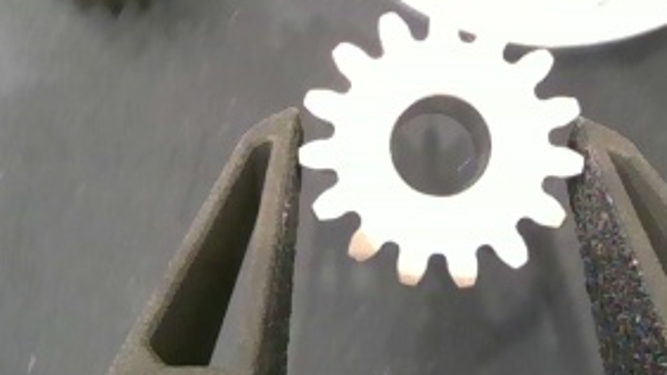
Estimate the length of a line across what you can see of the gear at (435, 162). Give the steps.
Physical size ≈ 3.7 cm
Edge pixels: (404, 283), (467, 42)
Size in the image = √((467 − 404)² + (283 − 42)²) = 249 px
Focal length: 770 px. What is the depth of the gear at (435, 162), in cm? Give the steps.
Depth = focal length × physical size ÷ size in the image = 770 × 3.7 ÷ 249 = 11.4 cm
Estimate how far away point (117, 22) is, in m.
0.21
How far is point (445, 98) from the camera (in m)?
0.12
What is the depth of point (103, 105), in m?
0.20
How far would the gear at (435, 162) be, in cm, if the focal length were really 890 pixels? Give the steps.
Depth = focal length × physical size ÷ size in the image = 890 × 3.7 ÷ 249 = 13.2 cm
